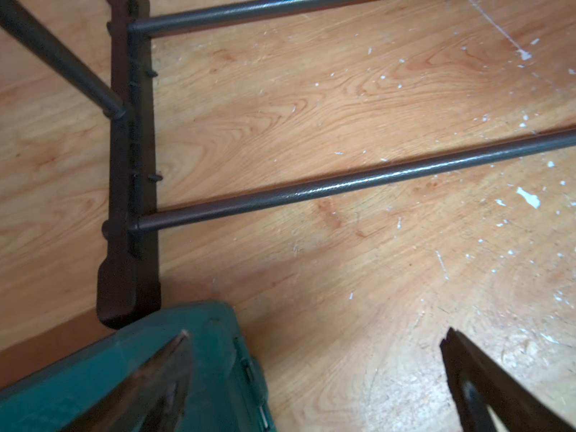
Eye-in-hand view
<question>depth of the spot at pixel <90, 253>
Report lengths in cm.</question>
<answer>21.0cm</answer>
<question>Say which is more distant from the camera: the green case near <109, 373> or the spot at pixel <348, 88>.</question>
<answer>The spot at pixel <348, 88></answer>
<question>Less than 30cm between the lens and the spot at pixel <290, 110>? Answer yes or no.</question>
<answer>Yes</answer>
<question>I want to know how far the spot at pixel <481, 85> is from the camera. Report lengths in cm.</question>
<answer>21.1cm</answer>
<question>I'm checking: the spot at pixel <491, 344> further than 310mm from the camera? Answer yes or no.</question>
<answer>No</answer>
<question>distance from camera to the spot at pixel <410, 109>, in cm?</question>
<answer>21.2cm</answer>
